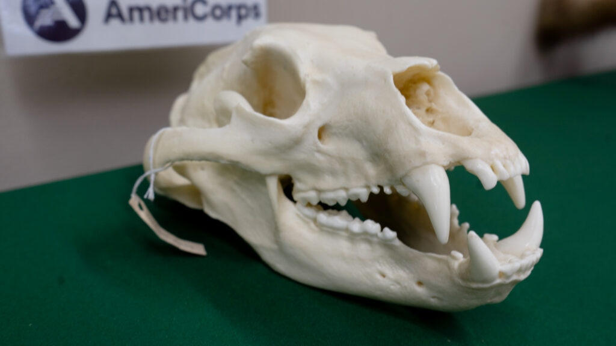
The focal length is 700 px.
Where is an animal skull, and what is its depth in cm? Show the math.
Location: (344, 156)
Edge pixels: (184, 95), (538, 257)
Span in pixels = sqrt((538 - 184)^2 + (257 - 95)^2) = 389 px
True span ≈ 24.7 cm
Distance = focal length * true span / span in pixels = 700 * 24.7 / 389 = 44.4 cm
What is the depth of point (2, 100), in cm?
63.3
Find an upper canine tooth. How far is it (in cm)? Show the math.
Location: (432, 196)
Edge pixels: (421, 166), (447, 239)
Span in pixels = sqrt((447 - 421)^2 + (239 - 166)^2) = 77 px
True span ≈ 4.3 cm
Distance = focal length * true span / span in pixels = 700 * 4.3 / 77 = 39.1 cm
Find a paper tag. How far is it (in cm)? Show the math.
Location: (162, 230)
Edge pixels: (128, 201), (204, 255)
Span in pixels = sqrt((204 - 128)^2 + (255 - 201)^2) = 93 px
True span ≈ 6.7 cm
Distance = focal length * true span / span in pixels = 700 * 6.7 / 93 = 50.4 cm
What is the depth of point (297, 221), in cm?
45.7
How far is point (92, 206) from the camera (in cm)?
58.8
